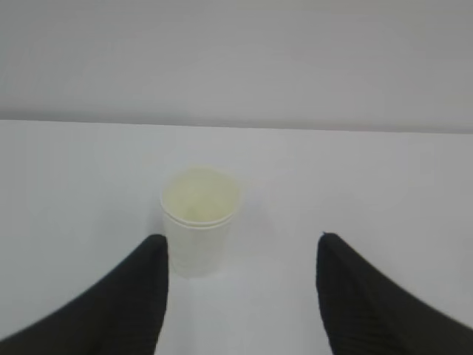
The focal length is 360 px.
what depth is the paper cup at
about 34.4 cm

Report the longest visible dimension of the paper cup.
about 10.0 cm

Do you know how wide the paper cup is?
about 5.6 cm

